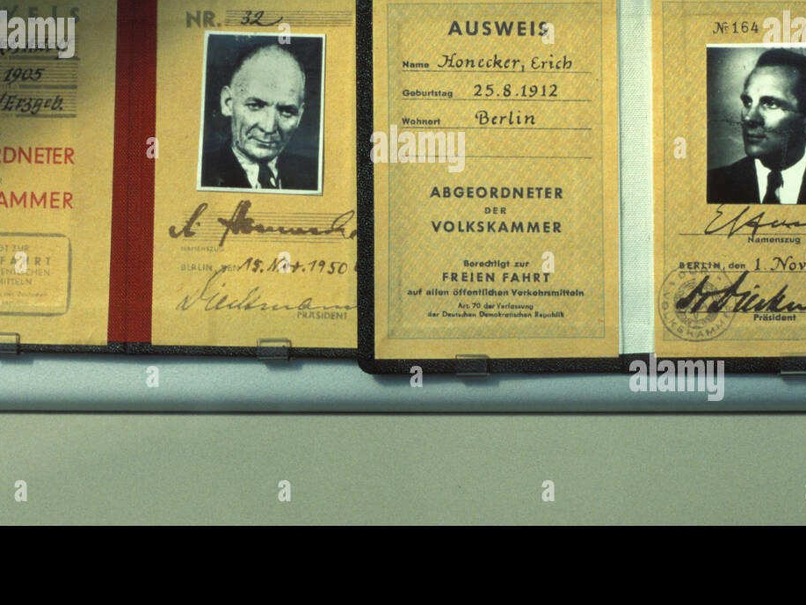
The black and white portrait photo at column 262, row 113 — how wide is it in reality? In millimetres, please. Approximately 34 mm
